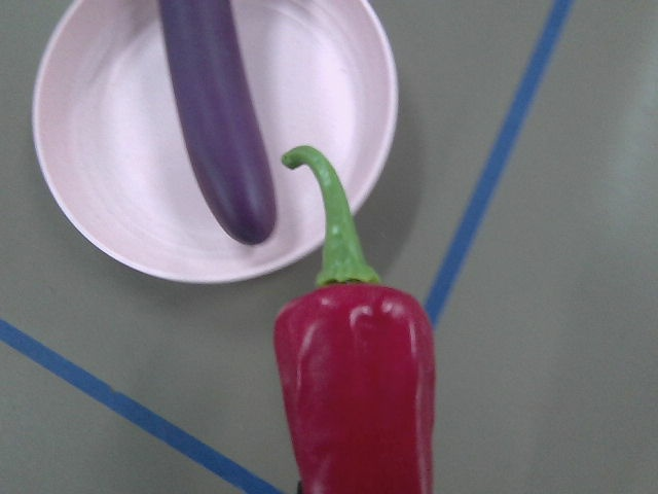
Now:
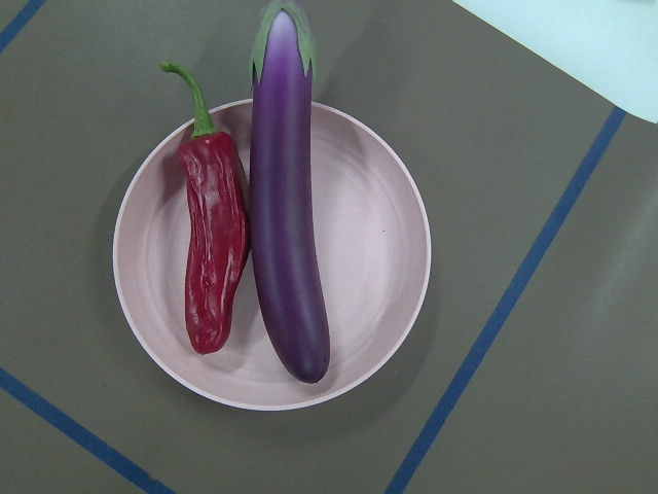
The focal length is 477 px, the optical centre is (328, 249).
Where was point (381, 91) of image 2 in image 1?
out of view
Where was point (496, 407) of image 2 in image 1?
[432, 198]
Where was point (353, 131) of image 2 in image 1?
out of view
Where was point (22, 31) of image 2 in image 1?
out of view
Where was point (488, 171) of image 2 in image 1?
out of view
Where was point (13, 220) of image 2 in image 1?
out of view
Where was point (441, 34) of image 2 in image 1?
out of view
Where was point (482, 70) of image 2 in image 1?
out of view
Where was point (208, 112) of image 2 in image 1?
out of view
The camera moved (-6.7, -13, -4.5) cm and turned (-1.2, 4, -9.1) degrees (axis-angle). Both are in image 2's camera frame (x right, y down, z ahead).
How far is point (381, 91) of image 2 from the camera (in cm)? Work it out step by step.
Match in image 1: out of view, so can't triangulate
Estimated depth ≈ 34.4 cm
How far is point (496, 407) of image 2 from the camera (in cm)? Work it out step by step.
Match in image 1: (432, 198)
Lens distortion: small
Corrected for the turn = (432, 198) rotated by (1.2, -4, 9.1) degrees = (405, 203)
Disparity in y = 203 − 407 = -204 px
Pixels from centre = 203 − 249 = -46 px
Depth = (focal length × move down − pixels from centre × move ahead) ÷ disparity = (477 × (-13) − (-46) × (-4.5)) ÷ (-204) = (-6201 − 207) ÷ (-204) = -6408 ÷ (-204) = 31.4 cm
